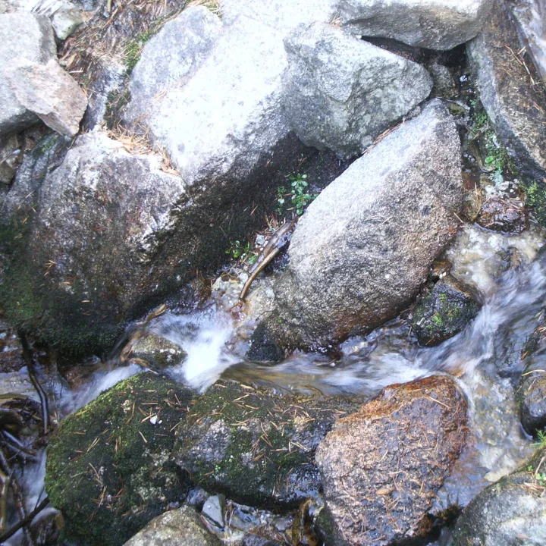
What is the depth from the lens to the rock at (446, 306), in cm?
302.0
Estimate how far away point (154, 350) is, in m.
2.615
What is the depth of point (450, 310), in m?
2.953
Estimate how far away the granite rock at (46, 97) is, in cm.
320.0
